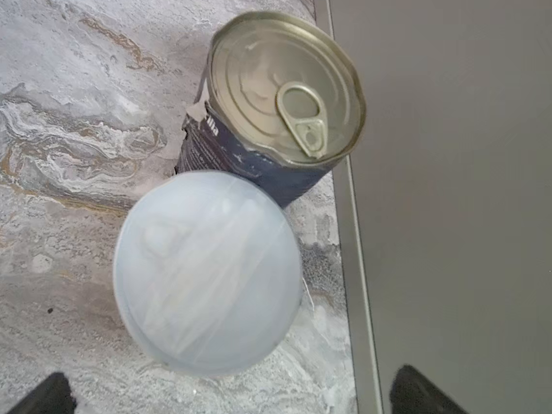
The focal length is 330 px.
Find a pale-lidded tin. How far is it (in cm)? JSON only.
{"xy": [274, 122], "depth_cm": 13.4}
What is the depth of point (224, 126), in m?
0.130
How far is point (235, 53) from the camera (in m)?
0.140
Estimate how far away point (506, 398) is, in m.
0.133
